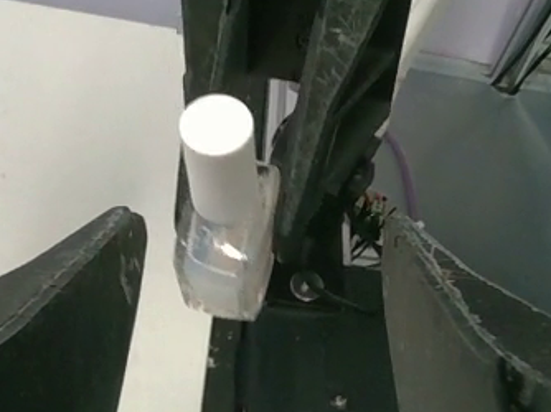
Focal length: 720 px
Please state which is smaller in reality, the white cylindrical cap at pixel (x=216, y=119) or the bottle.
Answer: white cylindrical cap
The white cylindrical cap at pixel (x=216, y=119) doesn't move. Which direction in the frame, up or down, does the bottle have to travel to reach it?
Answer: up
